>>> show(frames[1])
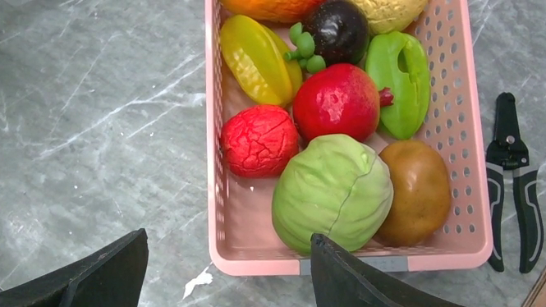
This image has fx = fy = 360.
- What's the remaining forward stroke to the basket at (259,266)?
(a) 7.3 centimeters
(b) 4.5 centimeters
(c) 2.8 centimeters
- (b) 4.5 centimeters
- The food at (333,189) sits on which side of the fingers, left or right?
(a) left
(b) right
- (b) right
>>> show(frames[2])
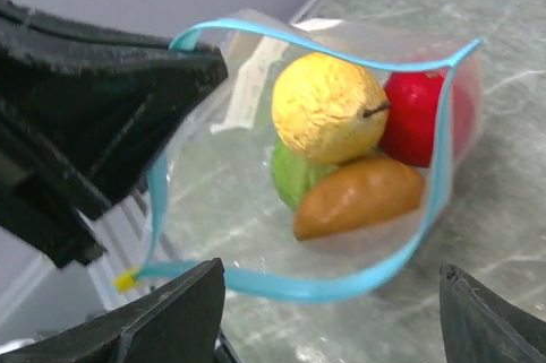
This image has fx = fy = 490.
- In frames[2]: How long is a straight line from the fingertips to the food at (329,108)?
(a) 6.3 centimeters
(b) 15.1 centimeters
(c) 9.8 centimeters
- (b) 15.1 centimeters
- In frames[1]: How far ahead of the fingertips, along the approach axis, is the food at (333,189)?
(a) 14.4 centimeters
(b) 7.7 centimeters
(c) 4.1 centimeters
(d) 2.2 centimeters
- (b) 7.7 centimeters
